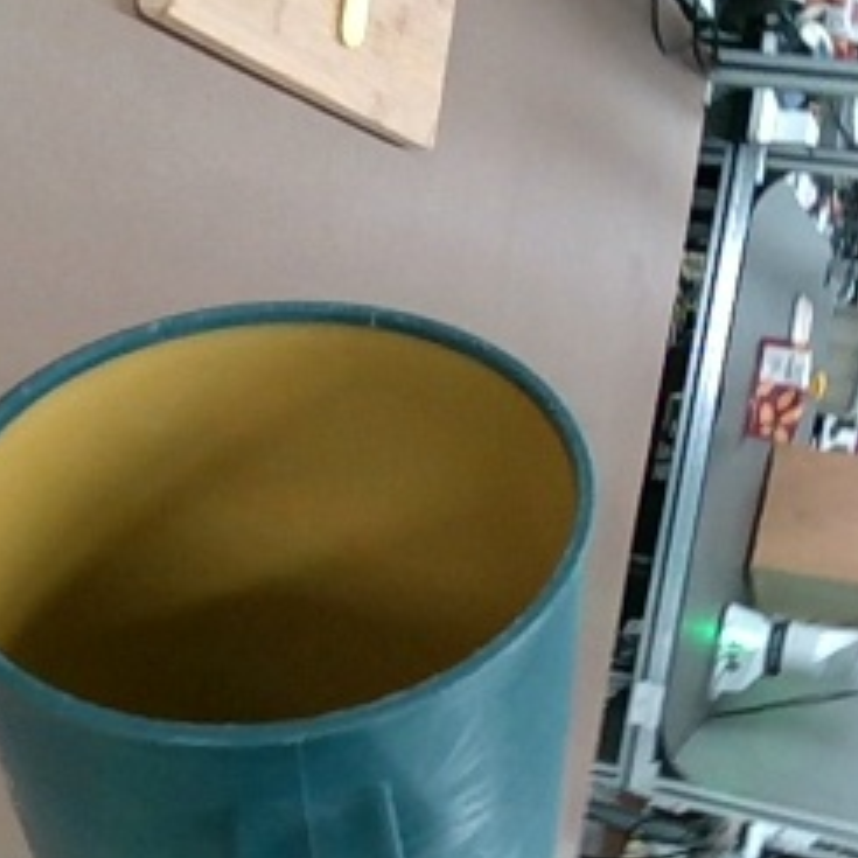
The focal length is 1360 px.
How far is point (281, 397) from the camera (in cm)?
20.3
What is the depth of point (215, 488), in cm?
20.8
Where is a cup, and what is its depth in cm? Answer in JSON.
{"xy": [253, 555], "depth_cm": 21.8}
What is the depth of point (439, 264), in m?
0.986
